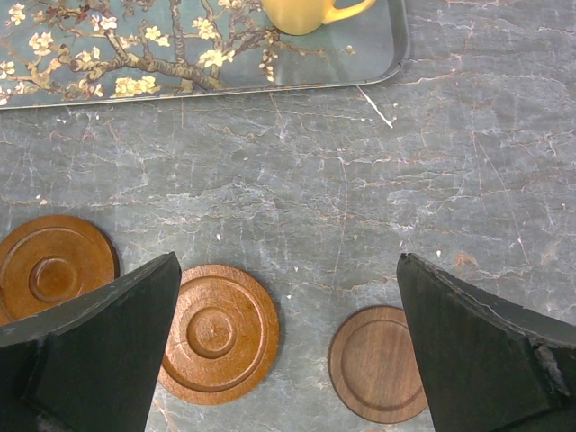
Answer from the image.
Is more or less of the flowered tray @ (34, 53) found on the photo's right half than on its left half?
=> less
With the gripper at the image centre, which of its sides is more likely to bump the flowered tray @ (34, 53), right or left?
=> left
